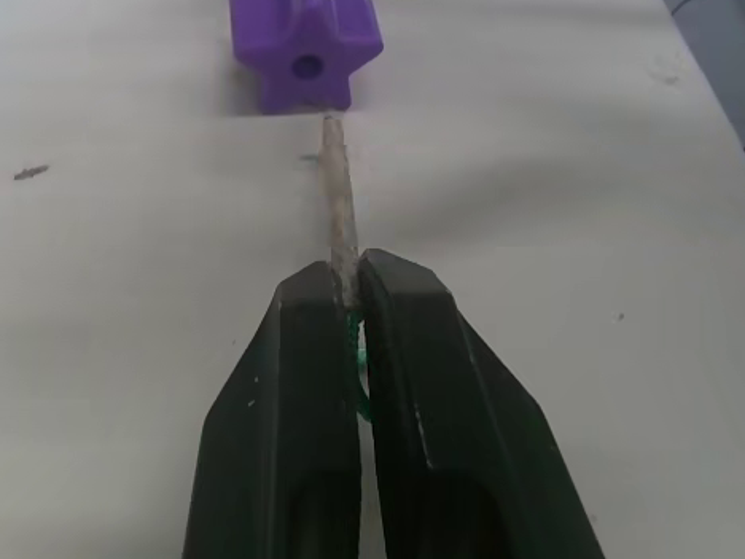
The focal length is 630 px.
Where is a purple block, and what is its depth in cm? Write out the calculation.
Pixel: (306, 40)
Edge pixels: (233, 40), (373, 5)
Apparent span = sqrt((373 - 233)^2 + (40 - 5)^2) = 144 px
Real span: about 3.3 cm
Depth = focal length * real span / apparent span = 630 * 3.3 / 144 = 14.4 cm
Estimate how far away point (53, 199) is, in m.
0.135
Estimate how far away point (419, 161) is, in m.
0.143
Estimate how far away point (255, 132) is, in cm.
14.8
